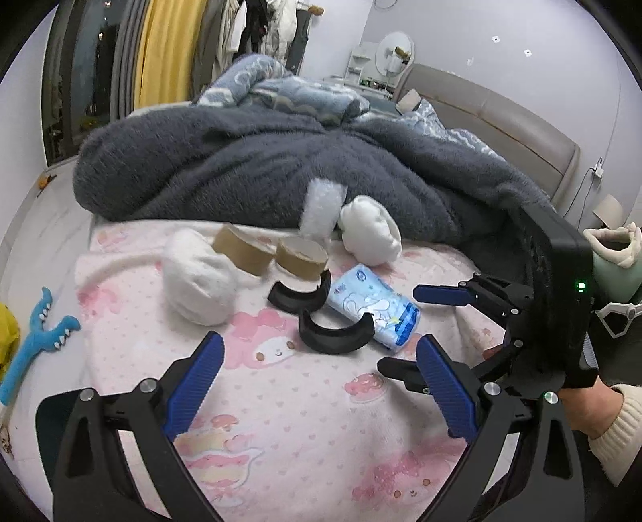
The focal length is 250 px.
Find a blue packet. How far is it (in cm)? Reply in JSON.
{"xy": [360, 292], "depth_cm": 20.3}
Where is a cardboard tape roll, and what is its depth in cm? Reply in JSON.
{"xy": [304, 258], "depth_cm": 21.1}
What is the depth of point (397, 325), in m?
0.183
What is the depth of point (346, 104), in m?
0.461
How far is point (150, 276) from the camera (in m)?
0.176
